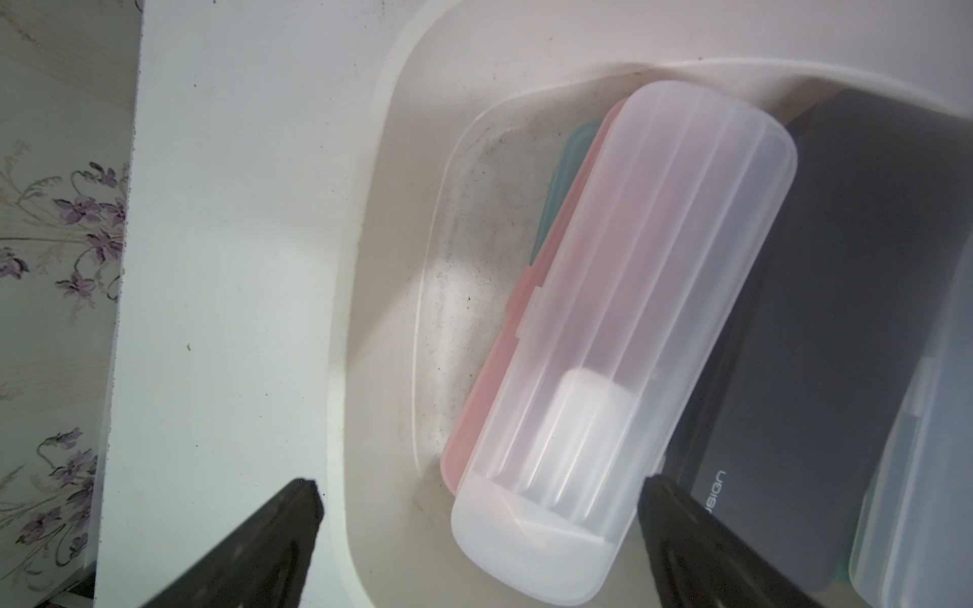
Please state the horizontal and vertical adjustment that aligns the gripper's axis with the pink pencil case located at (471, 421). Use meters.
0.006 m left / 0.036 m down
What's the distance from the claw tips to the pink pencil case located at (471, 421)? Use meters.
0.071 m
